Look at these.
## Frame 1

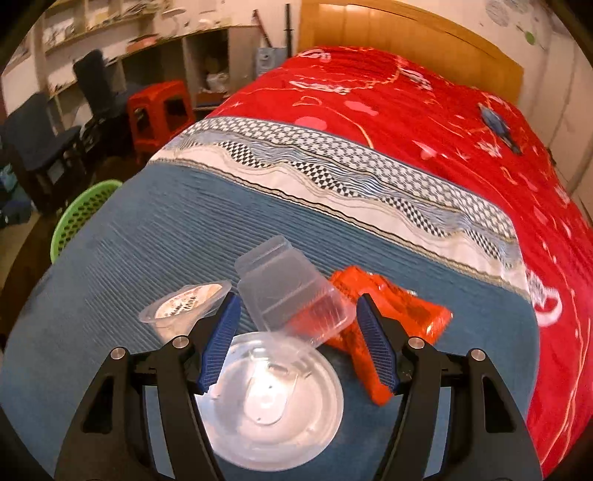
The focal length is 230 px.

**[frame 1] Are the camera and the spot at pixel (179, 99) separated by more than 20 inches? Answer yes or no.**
yes

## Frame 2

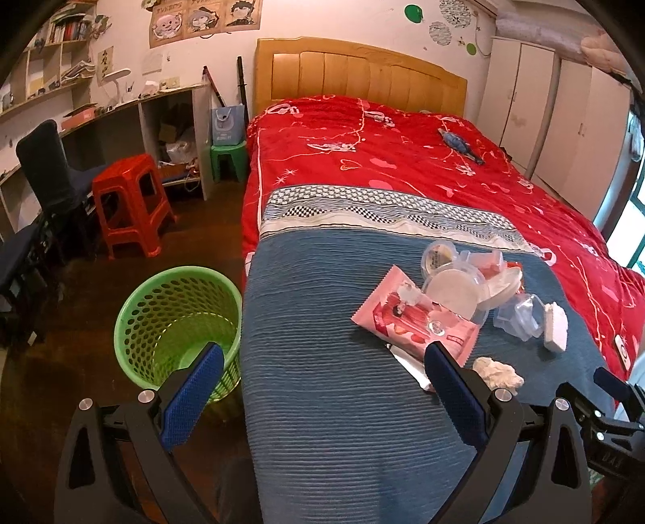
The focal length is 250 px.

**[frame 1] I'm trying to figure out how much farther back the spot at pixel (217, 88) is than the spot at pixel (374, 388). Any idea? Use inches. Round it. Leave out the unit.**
46

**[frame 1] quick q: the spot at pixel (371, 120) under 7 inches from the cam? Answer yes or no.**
no

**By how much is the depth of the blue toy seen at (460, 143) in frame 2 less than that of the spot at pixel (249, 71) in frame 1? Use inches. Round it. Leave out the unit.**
7

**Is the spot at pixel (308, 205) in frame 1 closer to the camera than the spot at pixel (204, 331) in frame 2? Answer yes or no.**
yes

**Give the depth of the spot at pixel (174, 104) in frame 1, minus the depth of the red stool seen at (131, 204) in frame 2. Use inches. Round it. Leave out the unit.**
10

